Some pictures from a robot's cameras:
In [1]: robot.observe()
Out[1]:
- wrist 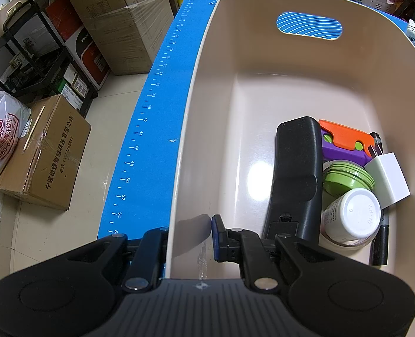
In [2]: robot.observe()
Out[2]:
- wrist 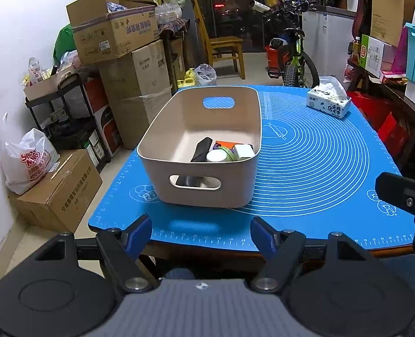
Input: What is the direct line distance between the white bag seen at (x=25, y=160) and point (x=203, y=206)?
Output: 92.1 cm
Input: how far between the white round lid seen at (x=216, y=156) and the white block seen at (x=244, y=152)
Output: 6.3 cm
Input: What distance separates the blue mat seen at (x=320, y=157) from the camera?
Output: 45.8 cm
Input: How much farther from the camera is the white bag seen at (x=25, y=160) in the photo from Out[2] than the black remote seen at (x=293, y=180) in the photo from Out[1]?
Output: 58.6 cm
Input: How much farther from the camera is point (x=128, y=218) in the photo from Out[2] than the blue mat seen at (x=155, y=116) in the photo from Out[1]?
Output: 13.1 cm
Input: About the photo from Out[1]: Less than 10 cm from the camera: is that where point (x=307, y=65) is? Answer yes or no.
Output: no
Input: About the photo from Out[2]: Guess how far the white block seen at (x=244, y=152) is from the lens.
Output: 42.7 cm
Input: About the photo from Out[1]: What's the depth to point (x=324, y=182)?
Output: 17.7 cm
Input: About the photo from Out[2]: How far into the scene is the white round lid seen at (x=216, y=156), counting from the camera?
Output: 40.0 cm
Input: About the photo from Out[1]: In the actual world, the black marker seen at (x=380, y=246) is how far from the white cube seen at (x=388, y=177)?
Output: 6.6 cm
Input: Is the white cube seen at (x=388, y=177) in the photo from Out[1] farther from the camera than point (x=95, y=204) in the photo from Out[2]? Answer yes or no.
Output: no
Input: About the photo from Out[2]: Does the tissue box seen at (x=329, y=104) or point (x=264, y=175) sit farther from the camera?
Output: the tissue box seen at (x=329, y=104)
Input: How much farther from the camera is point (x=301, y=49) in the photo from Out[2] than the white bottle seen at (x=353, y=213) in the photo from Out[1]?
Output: 128.6 cm
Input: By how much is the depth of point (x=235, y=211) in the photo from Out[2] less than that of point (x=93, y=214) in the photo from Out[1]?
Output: 32.6 cm
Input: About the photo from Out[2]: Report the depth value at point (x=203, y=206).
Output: 38.4 cm
